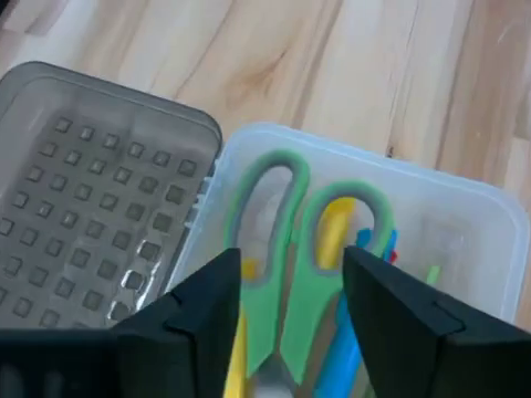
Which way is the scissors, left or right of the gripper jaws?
Right
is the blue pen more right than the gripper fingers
Yes
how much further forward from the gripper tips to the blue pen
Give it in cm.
2.3 cm
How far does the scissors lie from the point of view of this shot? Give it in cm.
15.4 cm
